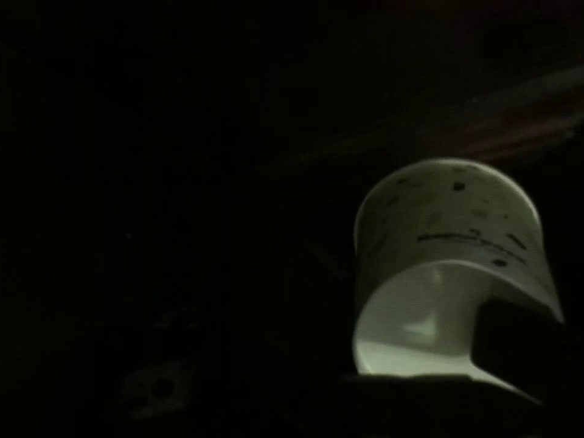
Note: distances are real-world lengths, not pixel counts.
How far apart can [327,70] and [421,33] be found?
0.124ft

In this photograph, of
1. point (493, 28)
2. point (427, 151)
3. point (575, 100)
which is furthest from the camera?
point (427, 151)

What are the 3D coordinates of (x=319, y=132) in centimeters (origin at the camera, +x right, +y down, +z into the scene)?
(1.3, -4.2, 22.0)

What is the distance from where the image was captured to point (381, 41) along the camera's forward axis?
0.174 m

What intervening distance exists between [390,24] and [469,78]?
0.048 m

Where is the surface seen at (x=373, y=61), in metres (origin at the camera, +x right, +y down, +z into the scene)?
(0.033, -0.064, 0.182)

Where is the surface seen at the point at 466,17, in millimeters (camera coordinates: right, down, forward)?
(64, -73, 166)

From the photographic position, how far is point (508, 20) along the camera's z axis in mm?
169

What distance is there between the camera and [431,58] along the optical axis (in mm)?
182

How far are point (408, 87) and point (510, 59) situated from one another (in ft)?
0.131

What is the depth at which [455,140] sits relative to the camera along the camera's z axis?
22.6 cm

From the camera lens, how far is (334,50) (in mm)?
177

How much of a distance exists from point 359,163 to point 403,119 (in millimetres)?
36

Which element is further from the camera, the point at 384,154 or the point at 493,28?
the point at 384,154

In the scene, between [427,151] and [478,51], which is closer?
[478,51]

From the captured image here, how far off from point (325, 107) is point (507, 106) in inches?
3.24

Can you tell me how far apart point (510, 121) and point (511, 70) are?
0.032m

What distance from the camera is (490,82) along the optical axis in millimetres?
195

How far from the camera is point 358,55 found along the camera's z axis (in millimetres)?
179

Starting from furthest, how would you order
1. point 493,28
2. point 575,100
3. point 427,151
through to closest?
1. point 427,151
2. point 575,100
3. point 493,28

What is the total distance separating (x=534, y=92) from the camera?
0.201m

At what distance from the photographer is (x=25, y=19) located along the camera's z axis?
0.156 m

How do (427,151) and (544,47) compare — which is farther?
(427,151)
